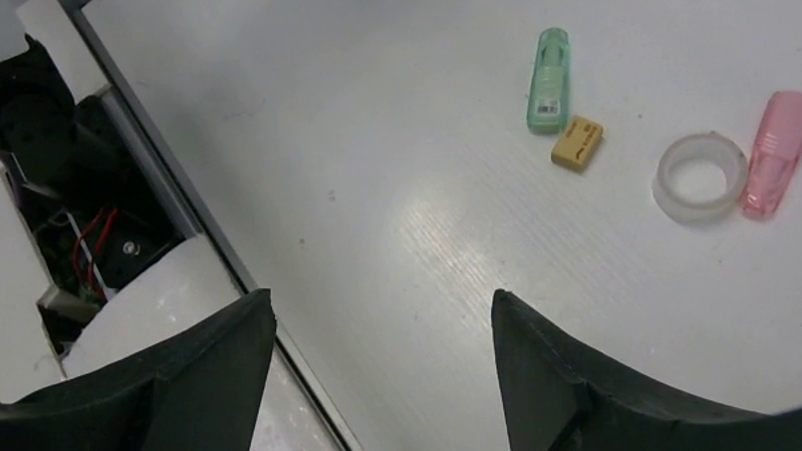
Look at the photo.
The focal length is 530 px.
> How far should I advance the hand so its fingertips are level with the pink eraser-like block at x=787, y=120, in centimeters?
17.7 centimeters
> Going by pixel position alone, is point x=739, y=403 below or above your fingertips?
below
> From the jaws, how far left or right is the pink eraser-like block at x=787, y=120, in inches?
9.4 inches right
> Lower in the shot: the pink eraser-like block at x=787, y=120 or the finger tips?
the finger tips
